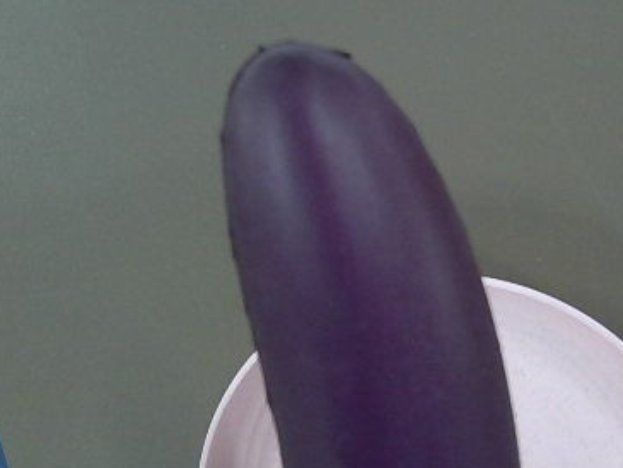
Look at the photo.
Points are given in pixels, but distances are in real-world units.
Say how far the point at x=591, y=43 is from the point at x=606, y=229.
Answer: approx. 3 inches
Between the point at x=541, y=245 and the point at x=400, y=87, what's the distance?
Answer: approx. 3 inches
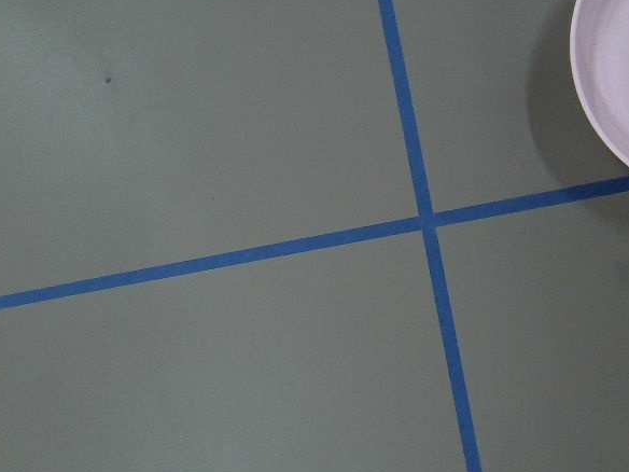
Say how far the point at x=59, y=212 is from the point at x=231, y=243.
Answer: approx. 6 inches
Between the point at x=206, y=455 and the point at x=82, y=246, what's the distance?
Answer: approx. 7 inches
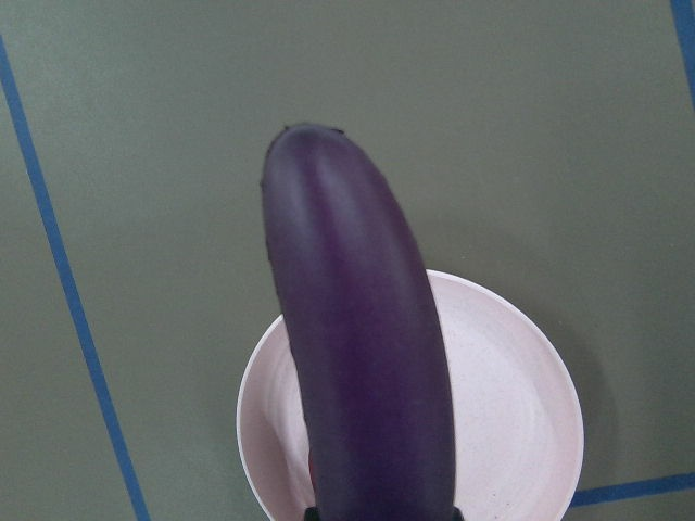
Say how far the point at x=139, y=103 is from the point at x=187, y=494.
Answer: approx. 11 inches
Between the point at x=212, y=506 and the point at x=223, y=471, what's the distance?
Answer: approx. 1 inch
